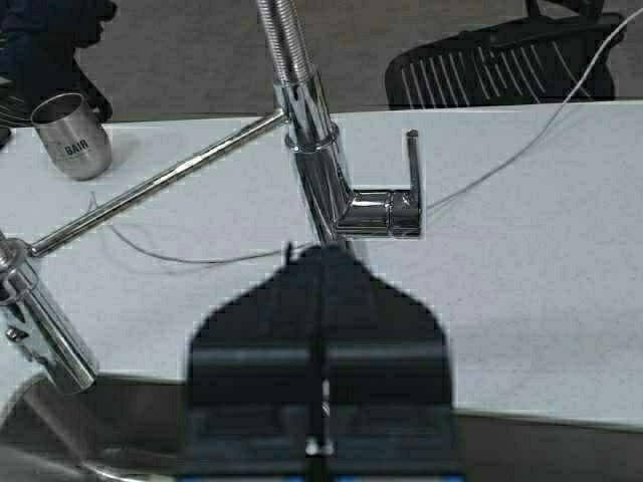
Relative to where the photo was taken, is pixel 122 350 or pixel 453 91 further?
pixel 453 91

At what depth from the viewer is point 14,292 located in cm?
36.6

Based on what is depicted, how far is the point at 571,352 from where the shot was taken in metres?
0.57

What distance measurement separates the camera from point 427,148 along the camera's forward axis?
83.9cm

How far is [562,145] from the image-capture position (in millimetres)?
786

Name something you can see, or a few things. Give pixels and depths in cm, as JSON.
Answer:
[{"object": "faucet", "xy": [312, 141], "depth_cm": 43.3}]

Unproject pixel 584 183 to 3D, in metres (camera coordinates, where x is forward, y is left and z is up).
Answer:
(0.728, -0.266, 0.048)

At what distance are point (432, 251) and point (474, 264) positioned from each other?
1.97 inches

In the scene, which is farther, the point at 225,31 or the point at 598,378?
the point at 225,31

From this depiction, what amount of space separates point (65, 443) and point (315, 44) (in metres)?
2.33

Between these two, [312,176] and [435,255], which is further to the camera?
[435,255]

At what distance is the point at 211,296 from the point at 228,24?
2.58m

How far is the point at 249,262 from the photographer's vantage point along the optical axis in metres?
0.74

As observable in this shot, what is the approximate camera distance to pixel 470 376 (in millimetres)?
577

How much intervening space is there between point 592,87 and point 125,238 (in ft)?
3.16

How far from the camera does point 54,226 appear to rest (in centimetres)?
86.3

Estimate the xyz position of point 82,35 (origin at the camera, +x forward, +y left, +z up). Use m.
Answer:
(1.541, 0.639, 0.457)

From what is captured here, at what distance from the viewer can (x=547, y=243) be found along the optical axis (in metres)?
0.67
